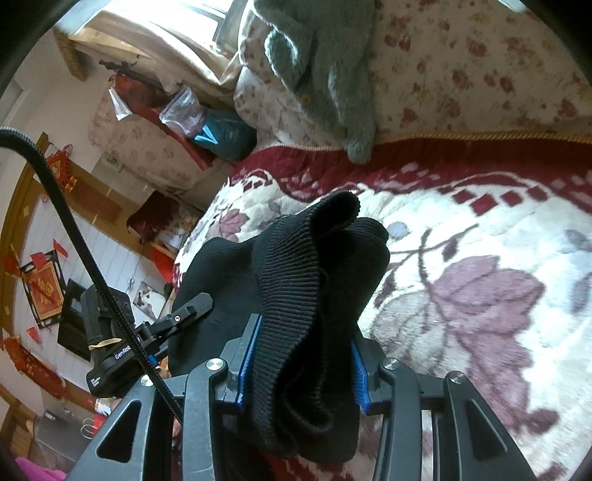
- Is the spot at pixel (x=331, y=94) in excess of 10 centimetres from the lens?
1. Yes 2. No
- 1
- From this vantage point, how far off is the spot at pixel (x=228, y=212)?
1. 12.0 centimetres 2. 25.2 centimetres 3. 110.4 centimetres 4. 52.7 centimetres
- 4
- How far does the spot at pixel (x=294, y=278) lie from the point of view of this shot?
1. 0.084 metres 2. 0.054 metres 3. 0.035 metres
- 1
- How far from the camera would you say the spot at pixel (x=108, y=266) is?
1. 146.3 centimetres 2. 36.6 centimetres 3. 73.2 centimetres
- 1
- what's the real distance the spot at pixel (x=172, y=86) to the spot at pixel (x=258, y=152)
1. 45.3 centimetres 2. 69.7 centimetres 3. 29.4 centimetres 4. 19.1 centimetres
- 2
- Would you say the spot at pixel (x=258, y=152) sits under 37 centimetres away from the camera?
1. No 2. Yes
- 1
